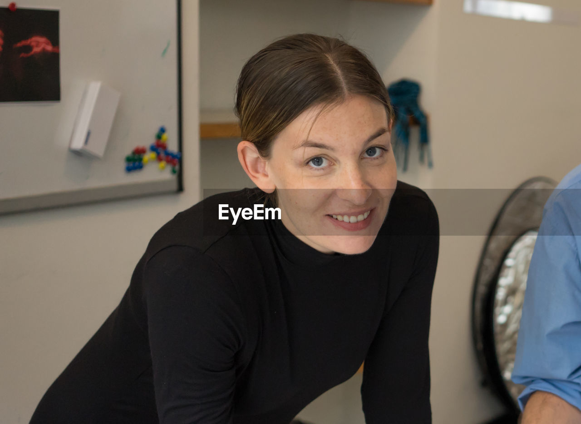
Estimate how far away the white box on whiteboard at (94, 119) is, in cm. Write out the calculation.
Endpoints: (104, 83), (84, 154)
True size: about 15.2 cm
Apparent size = sqrt((104 - 84)^2 + (154 - 83)^2) = 74 px
Focal length: about 590 px
Depth = focal length * true size / apparent size = 590 * 15.2 / 74 = 121.2 cm
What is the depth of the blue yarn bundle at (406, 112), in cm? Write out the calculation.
Endpoints: (395, 81), (406, 170)
True size: about 27.6 cm
Apparent size = sqrt((406 - 395)^2 + (170 - 81)^2) = 90 px
Depth = focal length * true size / apparent size = 590 * 27.6 / 90 = 180.9 cm
